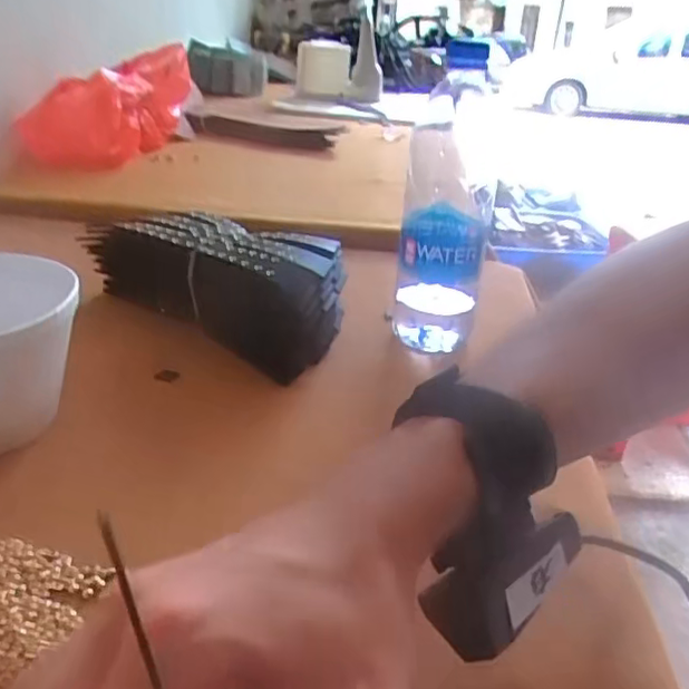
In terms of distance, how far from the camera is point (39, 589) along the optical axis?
0.292 metres

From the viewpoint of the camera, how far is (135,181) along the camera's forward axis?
3.297 feet

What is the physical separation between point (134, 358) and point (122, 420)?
6.2cm

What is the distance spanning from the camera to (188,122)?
1.215 metres

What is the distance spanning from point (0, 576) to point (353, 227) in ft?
1.783

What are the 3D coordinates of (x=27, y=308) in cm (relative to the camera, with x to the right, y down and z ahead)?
(-18.3, -2.1, 39.3)

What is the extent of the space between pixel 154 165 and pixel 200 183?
0.246 ft

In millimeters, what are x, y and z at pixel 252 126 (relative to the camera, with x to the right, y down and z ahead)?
(-164, -390, 1215)

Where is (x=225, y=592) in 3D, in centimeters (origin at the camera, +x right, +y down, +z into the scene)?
(-2.9, 6.1, 16.8)

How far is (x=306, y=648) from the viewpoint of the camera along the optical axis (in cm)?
17.1

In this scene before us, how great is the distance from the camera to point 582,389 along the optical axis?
10.72 inches

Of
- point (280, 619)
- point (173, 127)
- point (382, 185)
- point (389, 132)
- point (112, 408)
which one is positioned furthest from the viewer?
point (389, 132)

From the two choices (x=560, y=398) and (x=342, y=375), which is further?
(x=342, y=375)

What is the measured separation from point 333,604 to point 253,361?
0.331 m

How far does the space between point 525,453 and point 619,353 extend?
66 mm

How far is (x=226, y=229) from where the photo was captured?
55.7 centimetres

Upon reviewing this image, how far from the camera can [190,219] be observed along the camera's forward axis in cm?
57.4

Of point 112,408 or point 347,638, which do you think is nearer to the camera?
point 347,638

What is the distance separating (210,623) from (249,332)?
1.134 feet

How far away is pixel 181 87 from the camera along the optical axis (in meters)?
1.118

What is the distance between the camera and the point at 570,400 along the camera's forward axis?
0.270 metres

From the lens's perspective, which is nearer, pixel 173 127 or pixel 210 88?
pixel 173 127

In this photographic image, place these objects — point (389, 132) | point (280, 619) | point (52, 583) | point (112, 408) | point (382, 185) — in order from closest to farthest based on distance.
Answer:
point (280, 619) → point (52, 583) → point (112, 408) → point (382, 185) → point (389, 132)
